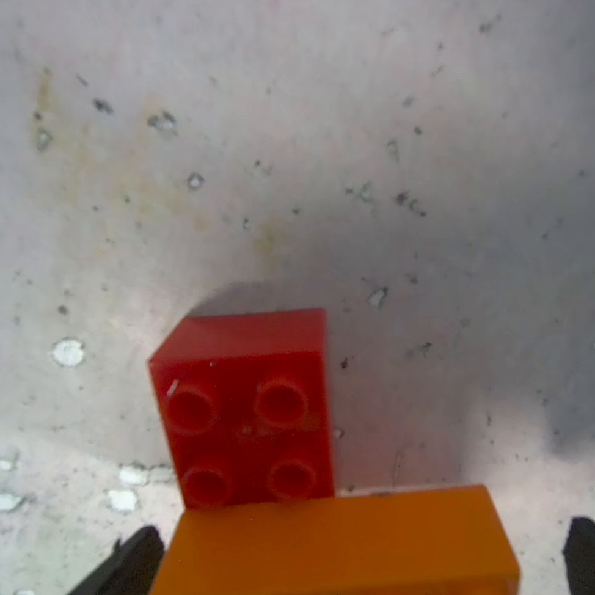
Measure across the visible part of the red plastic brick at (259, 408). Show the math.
True size: about 2.9 cm
Opposite edges: (162, 415), (326, 404)
Size in the image = sqrt((326 - 162)^2 + (415 - 404)^2) = 164 px
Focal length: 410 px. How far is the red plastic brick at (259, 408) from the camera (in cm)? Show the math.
Depth = focal length * true size / size in the image = 410 * 2.9 / 164 = 7.2 cm
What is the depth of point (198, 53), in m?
0.08
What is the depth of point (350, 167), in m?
0.08
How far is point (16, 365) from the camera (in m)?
0.10
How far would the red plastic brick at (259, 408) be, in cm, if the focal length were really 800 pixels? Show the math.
Depth = focal length * true size / size in the image = 800 * 2.9 / 164 = 14.1 cm
